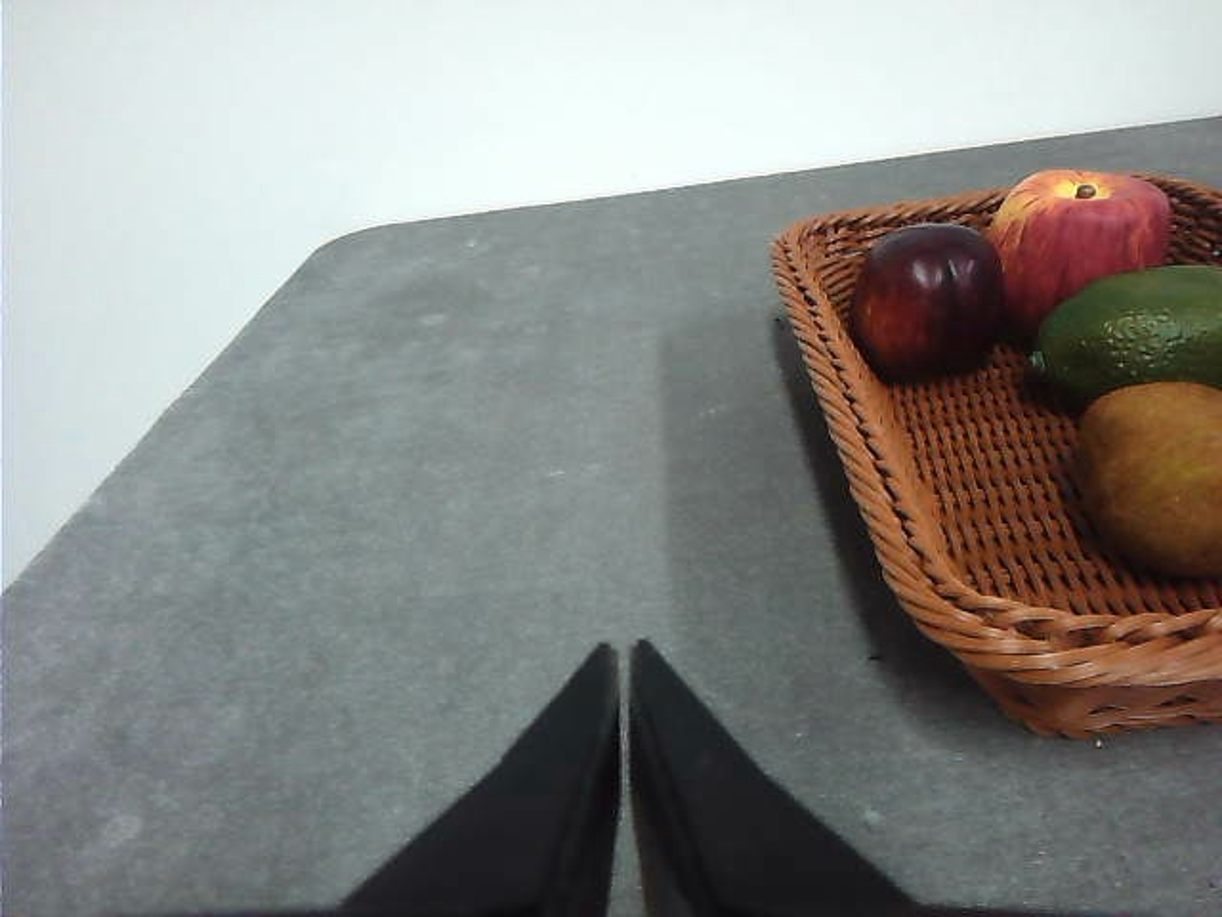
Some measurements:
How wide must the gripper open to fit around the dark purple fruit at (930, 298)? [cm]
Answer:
About 5.9 cm.
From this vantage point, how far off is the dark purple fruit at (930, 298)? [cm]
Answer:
About 34.6 cm.
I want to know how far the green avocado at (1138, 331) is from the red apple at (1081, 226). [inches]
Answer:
About 2.3 in.
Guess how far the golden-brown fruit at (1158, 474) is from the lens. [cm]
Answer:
About 24.0 cm.
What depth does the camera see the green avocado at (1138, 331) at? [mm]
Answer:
About 306 mm.
